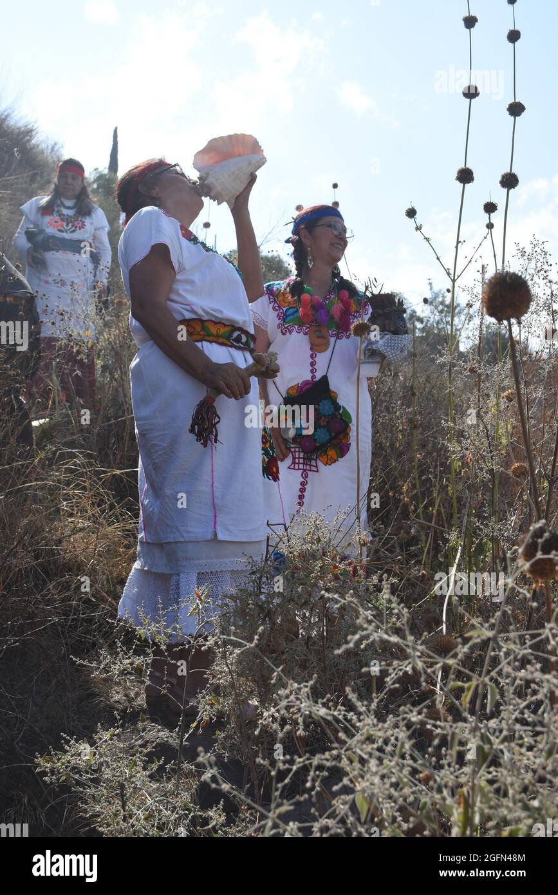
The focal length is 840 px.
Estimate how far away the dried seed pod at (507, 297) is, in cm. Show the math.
Edge pixels: (506, 271), (506, 321)
True size ≈ 8.7 cm
Size in the image = 321 − 271 = 50 px
Depth = focal length × true size ÷ size in the image = 840 × 8.7 ÷ 50 = 146.2 cm
